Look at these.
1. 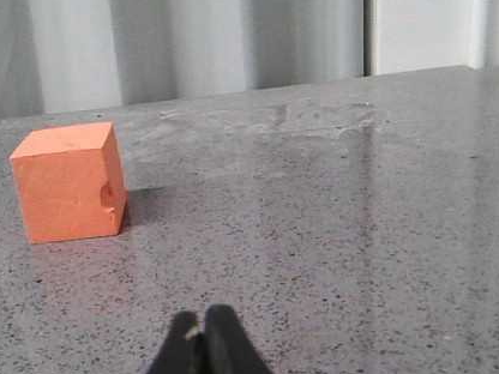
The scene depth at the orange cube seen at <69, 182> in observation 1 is 36.9 cm.
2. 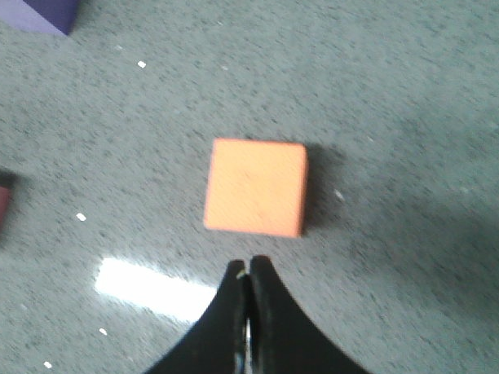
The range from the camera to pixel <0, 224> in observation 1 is 41.6 cm.
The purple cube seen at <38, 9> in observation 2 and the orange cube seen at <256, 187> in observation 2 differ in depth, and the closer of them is the orange cube.
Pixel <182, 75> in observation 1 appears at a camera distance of 72.5 cm.
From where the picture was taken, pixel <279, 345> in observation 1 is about 26.9 cm away.
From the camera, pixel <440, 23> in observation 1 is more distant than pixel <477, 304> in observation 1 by 43.4 cm.
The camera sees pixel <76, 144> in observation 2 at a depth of 34.9 cm.
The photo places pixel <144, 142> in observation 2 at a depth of 33.8 cm.
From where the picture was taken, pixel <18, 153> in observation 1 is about 36.4 cm away.
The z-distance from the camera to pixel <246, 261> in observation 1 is 34.2 cm.
